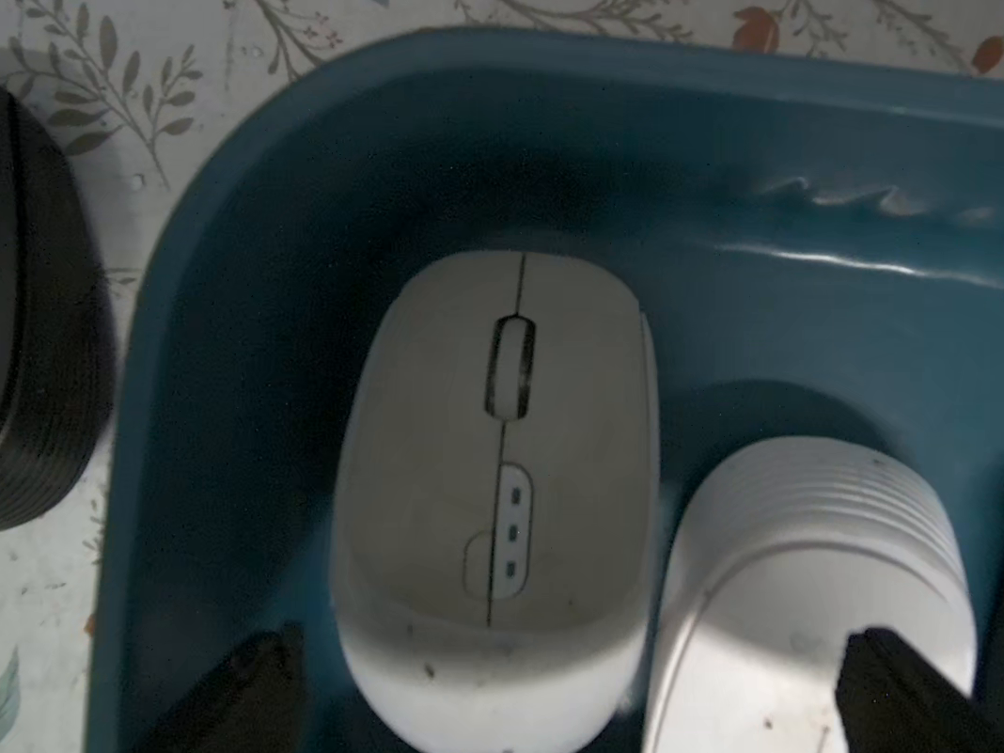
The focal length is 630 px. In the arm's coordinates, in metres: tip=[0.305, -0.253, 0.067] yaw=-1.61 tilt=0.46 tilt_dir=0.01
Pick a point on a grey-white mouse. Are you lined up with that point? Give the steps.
Grey-white mouse: pixel (495, 484)
Spot straight below the gripper: (565, 605)
Offset right in the picture ≈ -0.012 m
Offset up in the picture ≈ 0.021 m
Picture right, in the arm's axes = (cos(yaw), sin(yaw)) = (cos(-1.61), sin(-1.61)) = (-0.039, -0.999)
Picture up, in the arm's axes = (-sin(yaw), cos(yaw)) = (0.999, -0.039)
Move = offset right · picture right + offset up · picture up = -0.012 · (-0.039, -0.999) + 0.021 · (0.999, -0.039) = (0.021, 0.011) m
New position = tip + move = (0.305, -0.253) + (0.021, 0.011) = (0.326, -0.242) m
Distance to move = √(0.021² + 0.011²) = 0.024 m
Lined up (within 0.02 m)? 0.024 ≥ 0.02, so no
